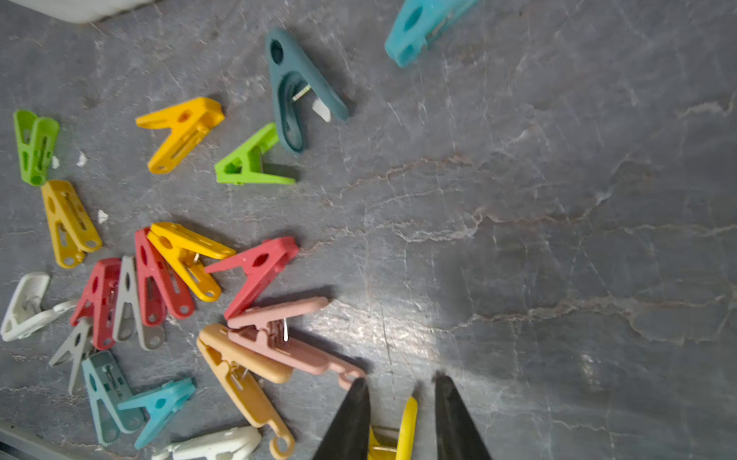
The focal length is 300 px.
* **lens-to-surface at (308,1) distance:** 15.2 centimetres
* **farther object (the surface at (644,345) | the yellow clothespin at pixel (398,452)):** the yellow clothespin at pixel (398,452)
* **farther object (the surface at (67,197) | the surface at (618,378)):** the surface at (67,197)
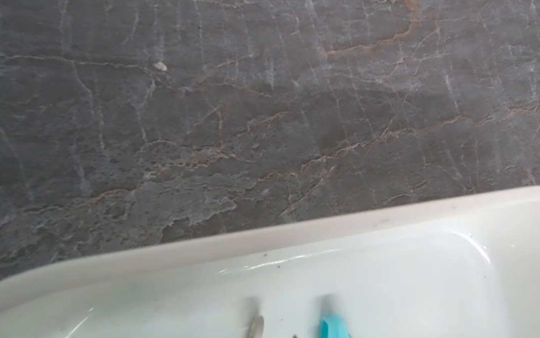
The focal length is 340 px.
* **lens-to-surface at (511,57) distance:** 20.1 centimetres
* **farther object (the surface at (295,100) | the surface at (249,337)):** the surface at (295,100)
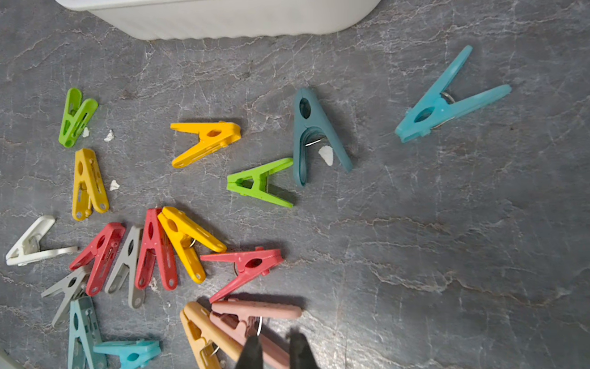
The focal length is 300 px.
* **lens-to-surface at (5,170) distance:** 28.4 centimetres
